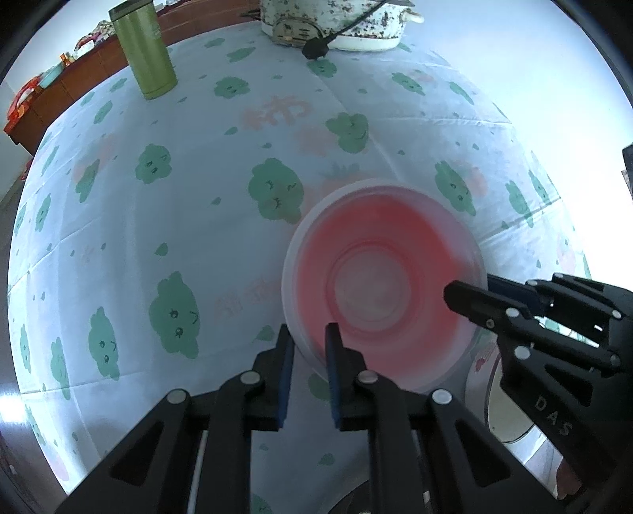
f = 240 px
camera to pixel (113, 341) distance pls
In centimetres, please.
Roughly 15.6 centimetres.
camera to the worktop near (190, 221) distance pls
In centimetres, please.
Roughly 18.7 centimetres.
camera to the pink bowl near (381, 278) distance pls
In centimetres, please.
Roughly 16.6 centimetres.
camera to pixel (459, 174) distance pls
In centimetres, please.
Roughly 21.7 centimetres.
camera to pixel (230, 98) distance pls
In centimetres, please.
Roughly 23.0 centimetres.
